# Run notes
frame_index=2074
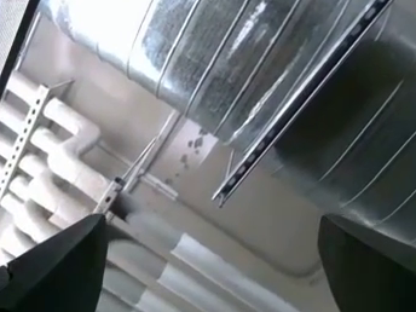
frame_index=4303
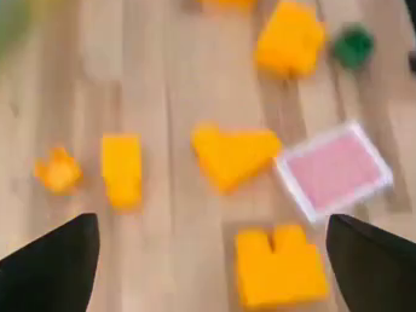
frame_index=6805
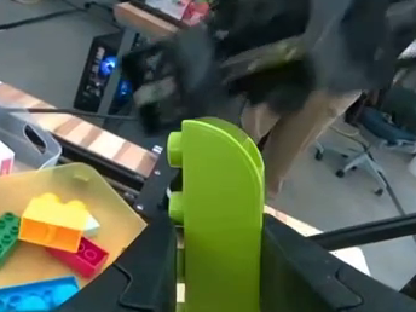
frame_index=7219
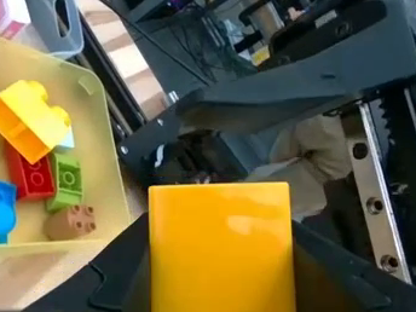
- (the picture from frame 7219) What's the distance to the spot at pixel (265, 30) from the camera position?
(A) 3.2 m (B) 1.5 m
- B
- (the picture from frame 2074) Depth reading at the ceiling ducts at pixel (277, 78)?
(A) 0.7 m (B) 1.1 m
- B
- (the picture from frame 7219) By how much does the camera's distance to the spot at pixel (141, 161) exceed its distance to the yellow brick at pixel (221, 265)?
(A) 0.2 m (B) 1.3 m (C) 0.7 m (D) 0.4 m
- D
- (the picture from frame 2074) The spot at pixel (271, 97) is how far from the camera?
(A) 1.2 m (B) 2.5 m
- A
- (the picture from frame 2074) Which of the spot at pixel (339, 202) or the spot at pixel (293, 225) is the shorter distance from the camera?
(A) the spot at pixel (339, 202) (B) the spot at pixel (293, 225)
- A
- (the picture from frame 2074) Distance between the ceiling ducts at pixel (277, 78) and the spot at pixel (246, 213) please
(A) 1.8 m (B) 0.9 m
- B
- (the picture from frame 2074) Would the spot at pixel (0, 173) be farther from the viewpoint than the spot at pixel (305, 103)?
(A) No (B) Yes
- B
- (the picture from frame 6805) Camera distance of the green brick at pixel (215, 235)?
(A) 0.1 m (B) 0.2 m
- A
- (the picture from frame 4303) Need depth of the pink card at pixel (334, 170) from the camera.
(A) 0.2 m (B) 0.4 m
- B
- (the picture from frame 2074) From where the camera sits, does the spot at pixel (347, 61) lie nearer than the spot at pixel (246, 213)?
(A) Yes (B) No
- A
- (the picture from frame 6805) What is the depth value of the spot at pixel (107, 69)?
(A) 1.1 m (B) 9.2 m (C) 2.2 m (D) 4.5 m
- C
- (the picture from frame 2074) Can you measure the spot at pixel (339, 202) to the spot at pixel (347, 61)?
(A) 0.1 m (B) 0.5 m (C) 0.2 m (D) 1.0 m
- B
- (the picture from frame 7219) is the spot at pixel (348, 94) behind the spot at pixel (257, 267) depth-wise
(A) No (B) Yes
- B
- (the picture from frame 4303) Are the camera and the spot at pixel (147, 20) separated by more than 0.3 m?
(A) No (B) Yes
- B
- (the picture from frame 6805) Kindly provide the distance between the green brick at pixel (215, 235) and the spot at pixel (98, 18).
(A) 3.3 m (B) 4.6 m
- B
